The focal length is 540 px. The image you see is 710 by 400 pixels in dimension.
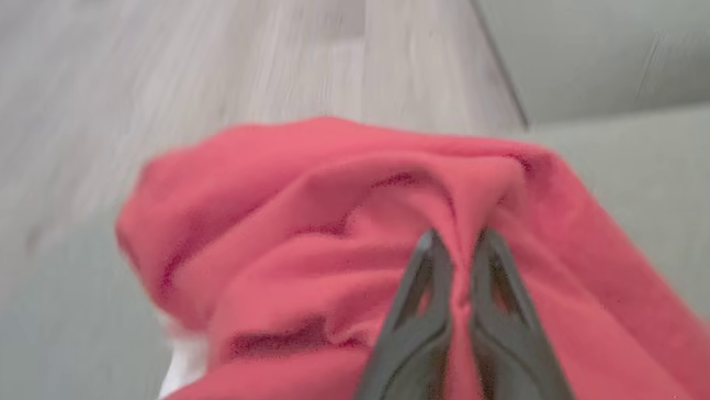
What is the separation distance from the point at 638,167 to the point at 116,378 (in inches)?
10.69

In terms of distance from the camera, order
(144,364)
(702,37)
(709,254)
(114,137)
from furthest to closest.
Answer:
(114,137), (702,37), (144,364), (709,254)

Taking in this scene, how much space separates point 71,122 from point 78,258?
86.6 centimetres

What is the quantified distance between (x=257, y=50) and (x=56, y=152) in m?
0.407

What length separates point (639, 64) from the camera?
0.441m

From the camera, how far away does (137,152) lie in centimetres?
98.5

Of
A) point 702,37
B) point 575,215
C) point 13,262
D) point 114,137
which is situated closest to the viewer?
point 575,215

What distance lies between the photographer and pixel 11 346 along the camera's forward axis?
0.289 metres

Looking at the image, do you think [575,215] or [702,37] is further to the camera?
[702,37]

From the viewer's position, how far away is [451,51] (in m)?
1.039

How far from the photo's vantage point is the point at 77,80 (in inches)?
46.74

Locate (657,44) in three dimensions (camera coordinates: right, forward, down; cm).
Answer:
(26.2, 42.7, -13.7)

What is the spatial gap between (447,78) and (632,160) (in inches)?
29.05

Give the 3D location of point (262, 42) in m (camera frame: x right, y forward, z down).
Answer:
(-0.186, 1.172, -0.329)

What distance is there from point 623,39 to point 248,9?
1.004 metres

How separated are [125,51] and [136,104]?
21.8 centimetres

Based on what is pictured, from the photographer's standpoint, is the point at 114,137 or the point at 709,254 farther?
the point at 114,137

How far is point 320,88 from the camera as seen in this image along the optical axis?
3.368 ft

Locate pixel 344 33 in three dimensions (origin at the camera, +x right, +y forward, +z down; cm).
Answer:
(-2.0, 114.8, -34.9)

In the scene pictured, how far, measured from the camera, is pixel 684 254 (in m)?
0.217

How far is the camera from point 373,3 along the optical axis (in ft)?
3.990

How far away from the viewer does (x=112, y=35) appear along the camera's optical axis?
1.298m
